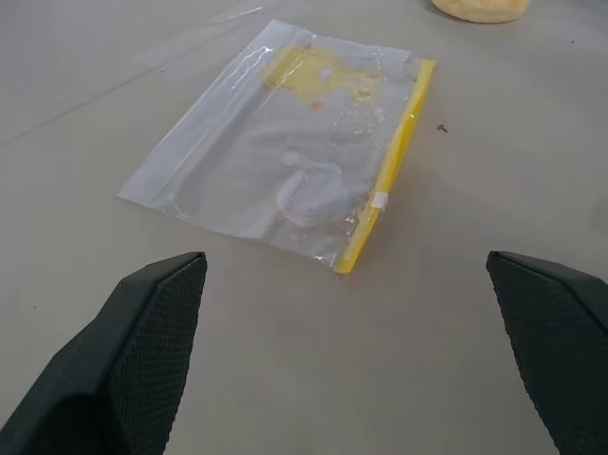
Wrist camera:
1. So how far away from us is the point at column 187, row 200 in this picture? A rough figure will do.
About 9 in
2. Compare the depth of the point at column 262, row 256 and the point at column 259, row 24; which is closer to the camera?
The point at column 262, row 256
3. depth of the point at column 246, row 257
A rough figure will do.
About 8 in
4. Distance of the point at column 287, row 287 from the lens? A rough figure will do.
About 8 in
